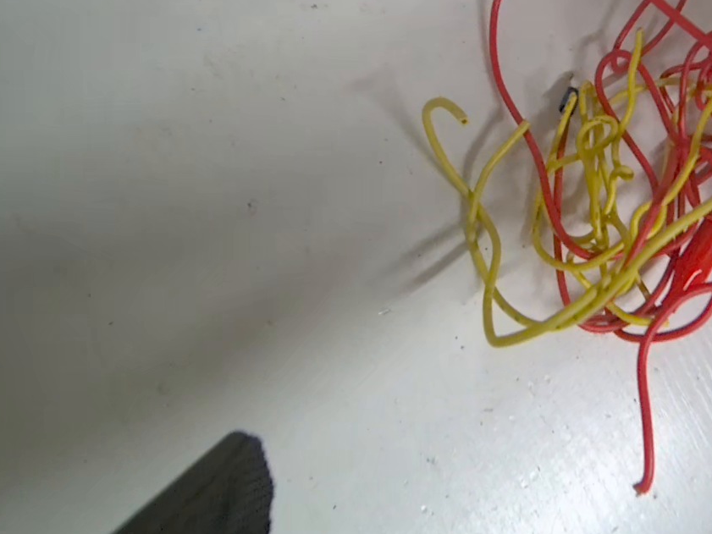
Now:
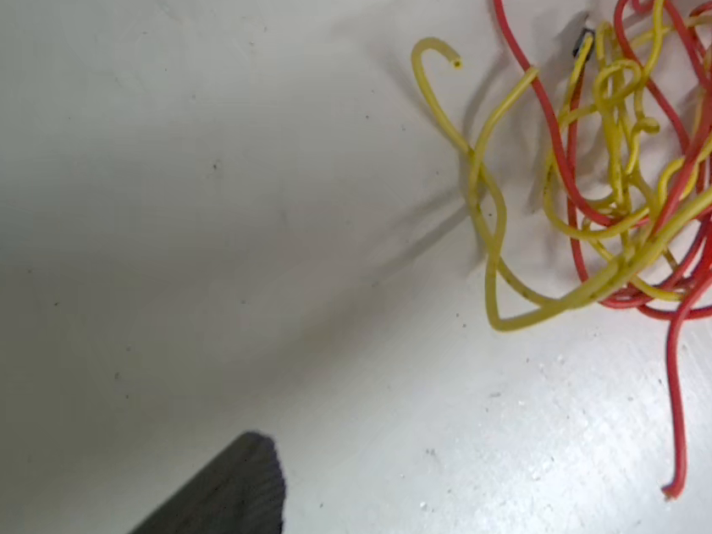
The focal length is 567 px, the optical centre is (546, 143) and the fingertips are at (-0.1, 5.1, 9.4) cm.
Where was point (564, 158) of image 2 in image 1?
[551, 200]
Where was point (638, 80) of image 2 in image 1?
[616, 133]
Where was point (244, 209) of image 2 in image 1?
[272, 240]
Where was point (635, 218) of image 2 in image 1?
[612, 253]
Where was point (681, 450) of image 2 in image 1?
[649, 451]
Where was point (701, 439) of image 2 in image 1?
[671, 453]
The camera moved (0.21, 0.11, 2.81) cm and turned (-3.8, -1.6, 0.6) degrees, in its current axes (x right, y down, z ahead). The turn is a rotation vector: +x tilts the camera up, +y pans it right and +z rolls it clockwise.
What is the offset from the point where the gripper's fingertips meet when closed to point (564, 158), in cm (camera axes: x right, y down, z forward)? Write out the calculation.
Same point in image 1: (551, 200)
Lens distortion: small
Without the rotation = (551, 200) rotated by (3.8, 1.6, -0.6) degrees = (567, 162)
Shift in y = 162 - 158 = 4 px, too small to triangulate
Estimated depth ≈ 17.1 cm
Right of the camera = (x - centre x) * depth / focal length = (564 - 546) * 17.1 / 567 = 0.5 cm
Down from the camera = (y - centre y) * depth / focal length = (158 - 143) * 17.1 / 567 = 0.5 cm
Offset = (right, down, depth) - fingertips = (0.5, 0.5, 17.1) - (-0.1, 5.1, 9.4) = (0.6, -4.6, 7.7) cm
Would the fingertips close on that exact spot? no
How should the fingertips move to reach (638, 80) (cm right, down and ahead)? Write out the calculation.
Same point in image 1: (616, 133)
Lens distortion: small, but non-square pixels can throw off triangulation
Estimated depth ≈ 17.8 cm
Right of the camera ≈ 2.9 cm
Down from the camera ≈ -1.8 cm
Offset = (right, down, depth) - fingertips = (2.9, -1.8, 17.8) - (-0.1, 5.1, 9.4) = (3.0, -6.9, 8.4) cm
Would the fingertips close on that exact spot? no
